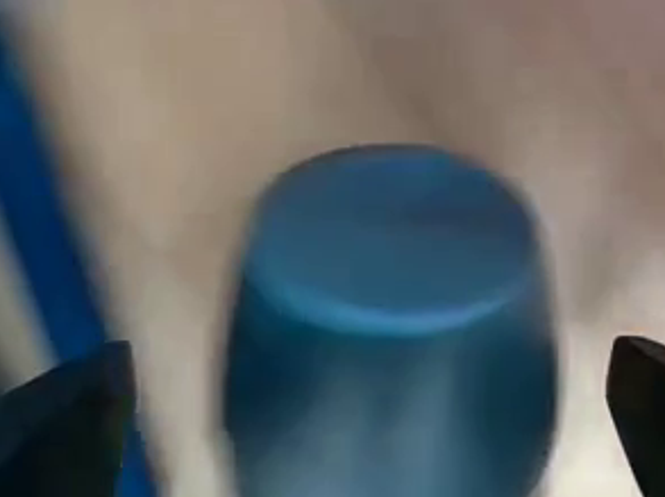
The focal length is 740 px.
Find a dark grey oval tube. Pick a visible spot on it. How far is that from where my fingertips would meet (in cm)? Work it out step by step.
Where the fingertips would meet: pixel (392, 382), depth ≈ 10.9 cm
Dark grey oval tube: pixel (391, 346), depth ≈ 8.9 cm
Forward = object depth − fingertip depth = 8.9 − 10.9 = -2.0 cm
Right of the fingertips ≈ -0.2 cm
Down from the fingertips ≈ -0.8 cm
Distance = √(forward² + right² + down²) = √((-2.0)² + (-0.2)² + (-0.8)²) = 2.2 cm
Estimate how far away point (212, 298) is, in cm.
12.2
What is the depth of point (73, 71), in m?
0.106
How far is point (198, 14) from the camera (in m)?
0.101
